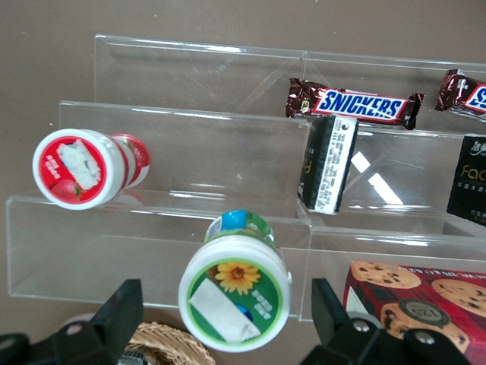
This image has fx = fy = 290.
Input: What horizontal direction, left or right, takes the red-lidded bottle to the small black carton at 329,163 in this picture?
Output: Right
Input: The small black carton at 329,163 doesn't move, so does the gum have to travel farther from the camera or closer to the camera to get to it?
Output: Farther
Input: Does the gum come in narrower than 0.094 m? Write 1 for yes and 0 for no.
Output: 1
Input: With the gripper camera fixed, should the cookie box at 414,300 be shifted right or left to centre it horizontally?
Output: Left
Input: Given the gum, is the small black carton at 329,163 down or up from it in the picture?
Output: Up
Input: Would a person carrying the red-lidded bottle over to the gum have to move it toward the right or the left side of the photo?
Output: Right
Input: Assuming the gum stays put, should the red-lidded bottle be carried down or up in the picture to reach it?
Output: Down
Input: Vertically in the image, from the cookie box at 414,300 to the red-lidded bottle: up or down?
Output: Up
